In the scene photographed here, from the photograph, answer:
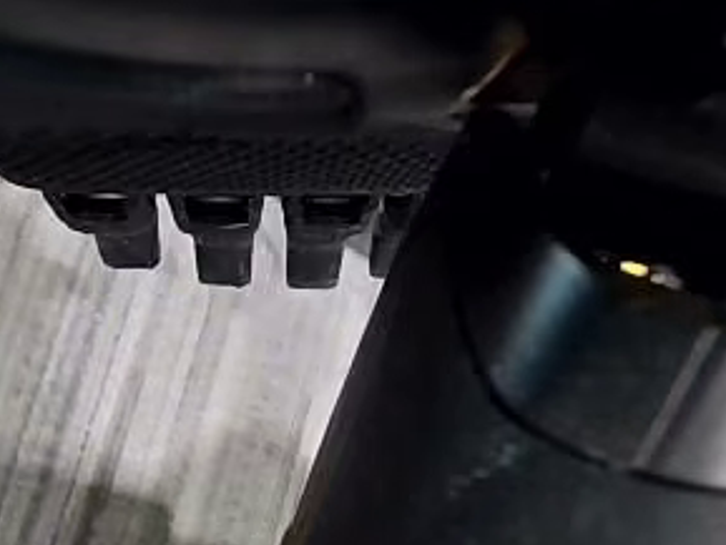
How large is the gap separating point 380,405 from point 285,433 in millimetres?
595

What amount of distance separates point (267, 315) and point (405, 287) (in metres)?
0.584

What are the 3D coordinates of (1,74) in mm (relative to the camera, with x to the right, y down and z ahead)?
(-30, -16, 60)

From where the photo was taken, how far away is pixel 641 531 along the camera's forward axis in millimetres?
66

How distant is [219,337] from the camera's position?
610mm

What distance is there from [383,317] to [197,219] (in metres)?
0.104

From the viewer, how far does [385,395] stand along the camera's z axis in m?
0.072

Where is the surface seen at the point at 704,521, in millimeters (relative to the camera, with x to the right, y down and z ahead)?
(28, 21, 66)

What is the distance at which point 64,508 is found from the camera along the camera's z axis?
50.5 cm

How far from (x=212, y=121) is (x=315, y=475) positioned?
0.132 ft

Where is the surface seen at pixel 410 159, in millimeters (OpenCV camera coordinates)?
(5, -12, 86)

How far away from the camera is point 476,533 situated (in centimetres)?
6.8

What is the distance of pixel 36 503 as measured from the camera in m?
0.493

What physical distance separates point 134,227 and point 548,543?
11.9 cm

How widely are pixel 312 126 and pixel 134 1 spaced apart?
2.1 centimetres

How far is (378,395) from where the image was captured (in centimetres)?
7.3

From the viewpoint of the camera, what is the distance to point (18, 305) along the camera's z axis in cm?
50.1

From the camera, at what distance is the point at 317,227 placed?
0.149 m
